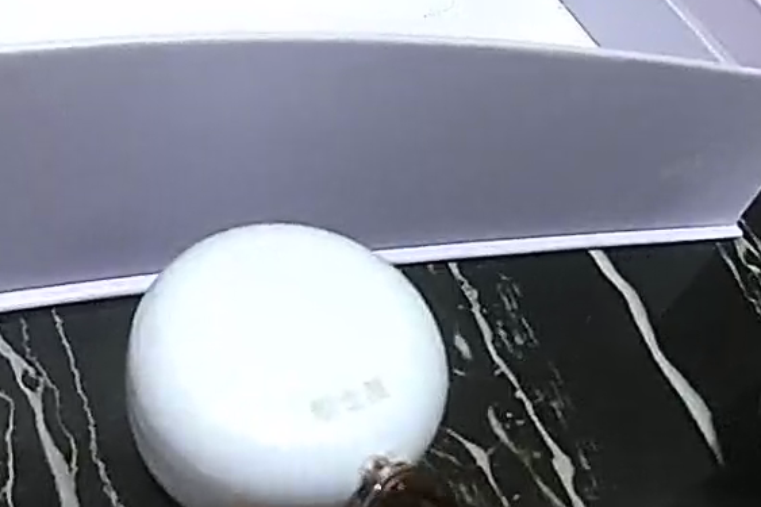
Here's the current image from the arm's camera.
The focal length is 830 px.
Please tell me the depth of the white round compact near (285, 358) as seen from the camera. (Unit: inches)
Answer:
About 4.6 inches.
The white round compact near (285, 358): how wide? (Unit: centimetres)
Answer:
About 4.9 centimetres.
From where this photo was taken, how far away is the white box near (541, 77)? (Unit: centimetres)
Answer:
About 14.7 centimetres.
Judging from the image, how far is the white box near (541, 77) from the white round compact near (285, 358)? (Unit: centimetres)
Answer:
About 7.6 centimetres.
